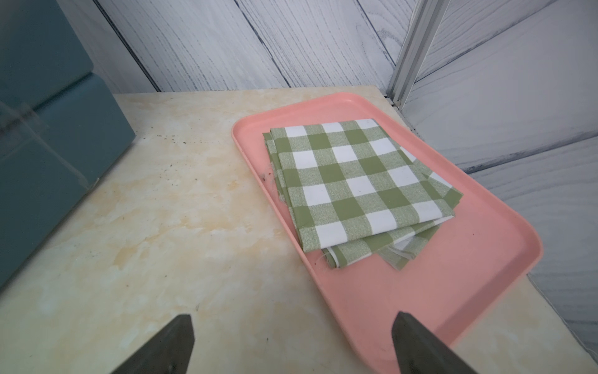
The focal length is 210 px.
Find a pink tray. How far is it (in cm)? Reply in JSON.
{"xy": [484, 248], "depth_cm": 18.9}
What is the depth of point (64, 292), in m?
0.163
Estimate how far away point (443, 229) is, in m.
0.201
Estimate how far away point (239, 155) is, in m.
0.264
